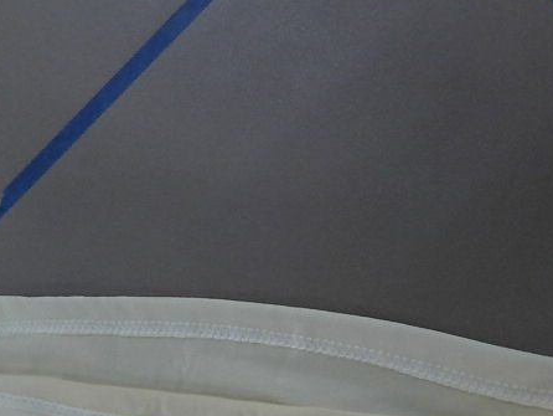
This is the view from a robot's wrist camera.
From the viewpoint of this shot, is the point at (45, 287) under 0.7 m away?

yes

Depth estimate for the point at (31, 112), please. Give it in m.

0.298

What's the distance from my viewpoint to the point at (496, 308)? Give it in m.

0.246

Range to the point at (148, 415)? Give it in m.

0.271

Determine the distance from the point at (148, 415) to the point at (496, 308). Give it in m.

0.168

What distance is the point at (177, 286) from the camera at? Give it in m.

0.275

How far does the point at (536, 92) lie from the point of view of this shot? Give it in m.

0.251

